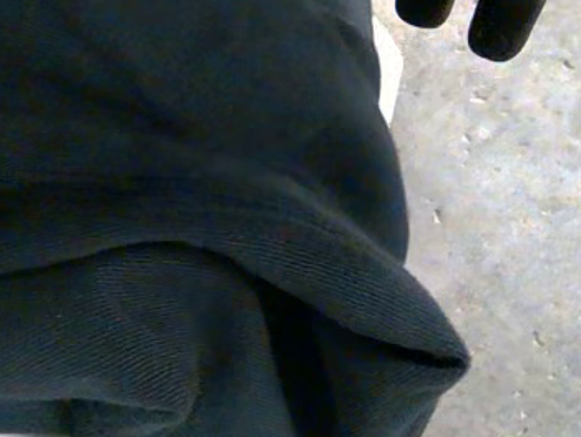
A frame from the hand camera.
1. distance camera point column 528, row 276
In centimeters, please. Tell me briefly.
About 65.3 cm.
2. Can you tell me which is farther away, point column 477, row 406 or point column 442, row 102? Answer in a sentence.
Point column 477, row 406, it's more distant.
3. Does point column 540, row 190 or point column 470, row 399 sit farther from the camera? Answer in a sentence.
Point column 470, row 399 is farther.
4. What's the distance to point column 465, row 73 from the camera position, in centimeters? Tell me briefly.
Close to 57.5 cm.
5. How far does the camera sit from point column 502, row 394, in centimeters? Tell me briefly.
72.6 cm, roughly.
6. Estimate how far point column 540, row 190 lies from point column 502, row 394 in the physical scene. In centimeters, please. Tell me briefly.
About 24.3 cm, straight-line.
